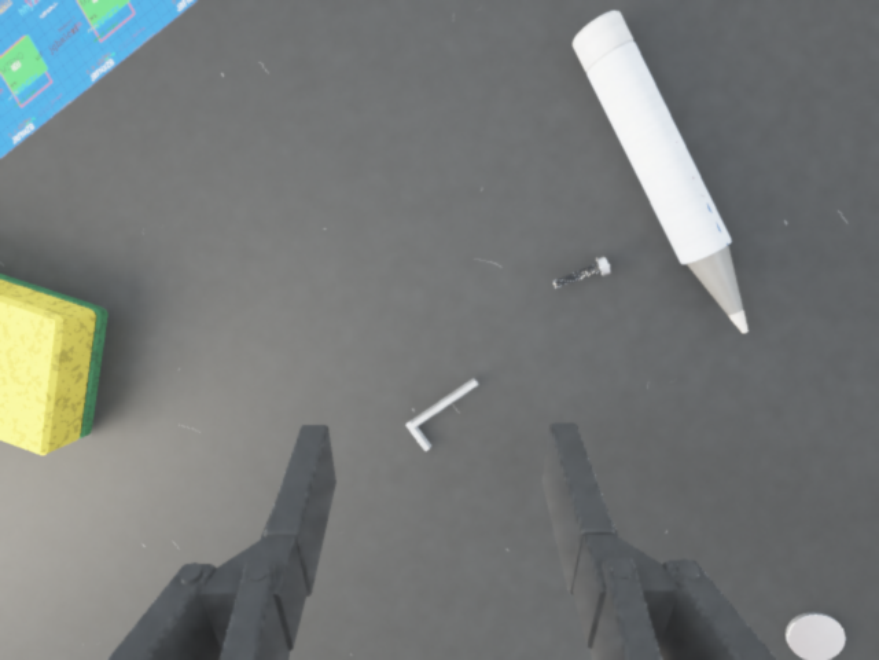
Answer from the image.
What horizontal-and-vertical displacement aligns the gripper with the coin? Right by 15.3cm, down by 9.4cm.
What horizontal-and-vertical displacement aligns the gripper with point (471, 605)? Right by 1.5cm, down by 10.8cm.
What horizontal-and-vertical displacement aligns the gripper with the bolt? Right by 5.6cm, up by 3.9cm.
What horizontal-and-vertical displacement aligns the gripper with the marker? Right by 7.5cm, up by 8.2cm.
